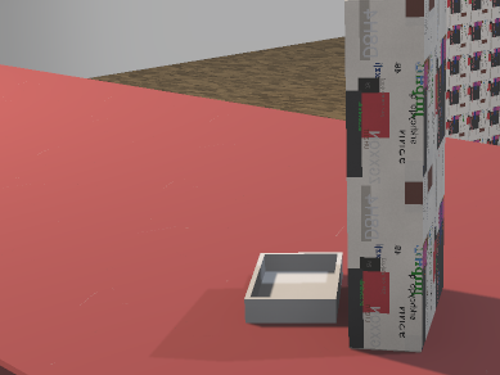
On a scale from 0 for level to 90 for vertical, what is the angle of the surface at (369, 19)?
90°.
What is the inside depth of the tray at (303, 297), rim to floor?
0.01 meters.
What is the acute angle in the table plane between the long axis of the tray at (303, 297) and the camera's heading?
7°.
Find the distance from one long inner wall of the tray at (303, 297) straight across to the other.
0.04 meters.
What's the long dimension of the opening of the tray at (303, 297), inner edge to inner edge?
0.08 meters.
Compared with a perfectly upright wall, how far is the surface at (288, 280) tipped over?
90°.
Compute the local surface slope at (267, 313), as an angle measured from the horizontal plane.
90°.
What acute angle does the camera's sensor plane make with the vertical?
14°.
